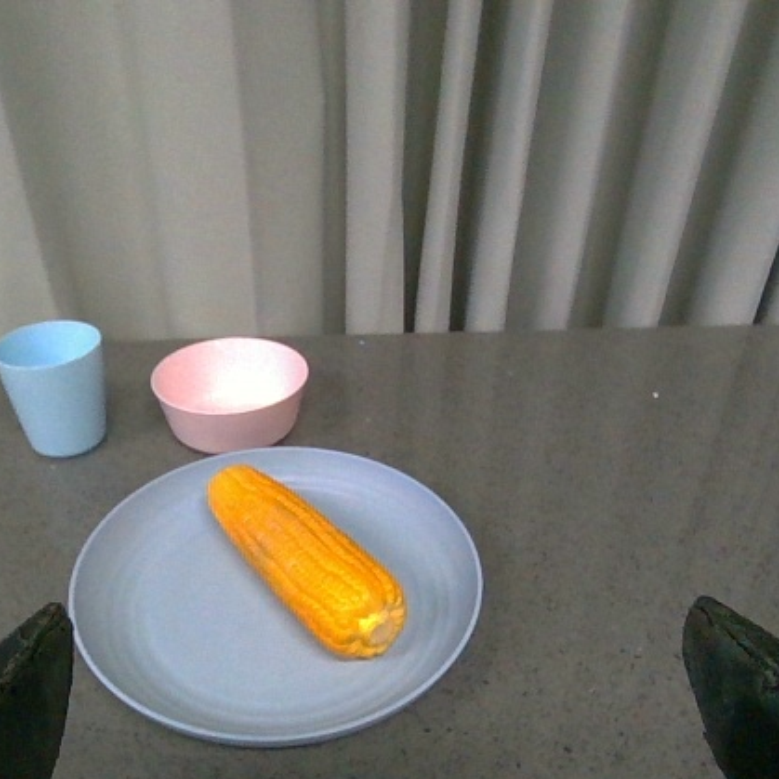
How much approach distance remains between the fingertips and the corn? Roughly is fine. approx. 9 in
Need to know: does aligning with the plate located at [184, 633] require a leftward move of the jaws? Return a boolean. true
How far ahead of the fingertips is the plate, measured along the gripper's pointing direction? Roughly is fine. approx. 9 in
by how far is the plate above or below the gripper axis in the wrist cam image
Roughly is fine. down 8 in
